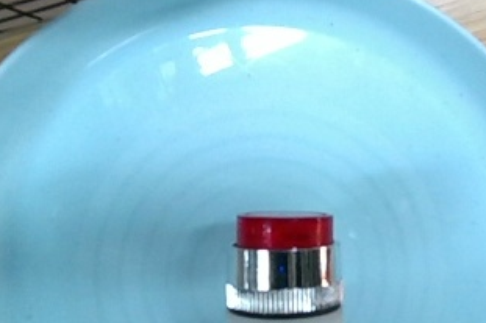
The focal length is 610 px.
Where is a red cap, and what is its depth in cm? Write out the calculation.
Location: (257, 230)
Opposite edges: (236, 230), (332, 230)
Size in pixels = 332 - 236 = 96 px
Actual size ≈ 2.3 cm
Distance = focal length × actual size / size in pixels = 610 × 2.3 / 96 = 14.6 cm
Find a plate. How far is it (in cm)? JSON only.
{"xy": [208, 91], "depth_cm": 17.4}
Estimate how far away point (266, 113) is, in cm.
17.8
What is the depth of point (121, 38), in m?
0.164
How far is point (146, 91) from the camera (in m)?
0.171
